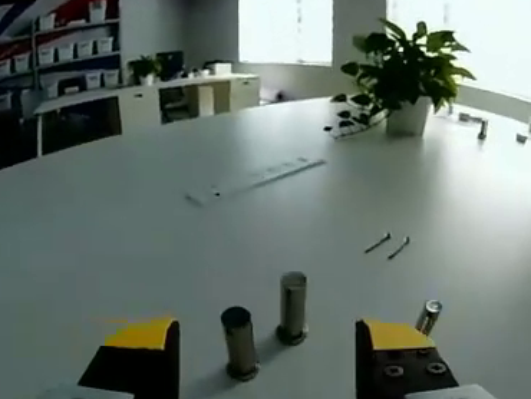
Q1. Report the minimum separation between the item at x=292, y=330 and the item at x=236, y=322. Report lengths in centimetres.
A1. 3.3 cm

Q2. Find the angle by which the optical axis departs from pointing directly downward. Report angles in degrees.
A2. 63 degrees

